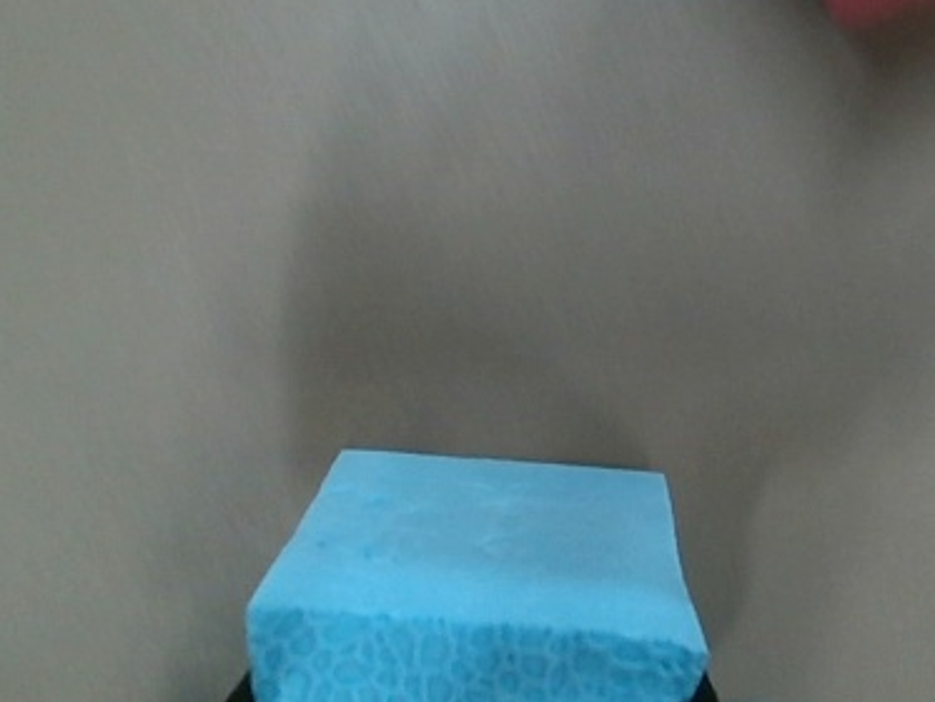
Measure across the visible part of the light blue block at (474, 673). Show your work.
Physical size ≈ 5.5 cm
Endpoints: (254, 673), (700, 673)
Size in the image = 700 − 254 = 446 px
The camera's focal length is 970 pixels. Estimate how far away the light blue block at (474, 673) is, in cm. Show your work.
Depth = focal length × physical size ÷ size in the image = 970 × 5.5 ÷ 446 = 12.0 cm
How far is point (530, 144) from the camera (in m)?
0.169
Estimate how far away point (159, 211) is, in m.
0.170
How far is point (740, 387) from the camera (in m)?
0.177
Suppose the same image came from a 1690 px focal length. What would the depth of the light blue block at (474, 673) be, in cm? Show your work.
Depth = focal length × physical size ÷ size in the image = 1690 × 5.5 ÷ 446 = 20.8 cm
